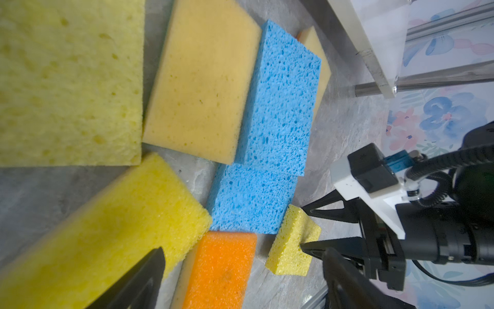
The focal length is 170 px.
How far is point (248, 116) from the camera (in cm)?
15.0
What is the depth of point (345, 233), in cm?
43.5
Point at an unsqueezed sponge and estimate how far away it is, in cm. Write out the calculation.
Location: (273, 142)
Edge pixels: (268, 170), (294, 38)
Size in the image = √((294 - 268)² + (170 - 38)²) = 135 px
Physical size ≈ 12.1 cm
Distance = focal length · physical size / size in the image = 170 · 12.1 / 135 = 15.2 cm
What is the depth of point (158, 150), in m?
0.128
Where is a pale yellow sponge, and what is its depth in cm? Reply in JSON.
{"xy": [287, 261], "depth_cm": 21.5}
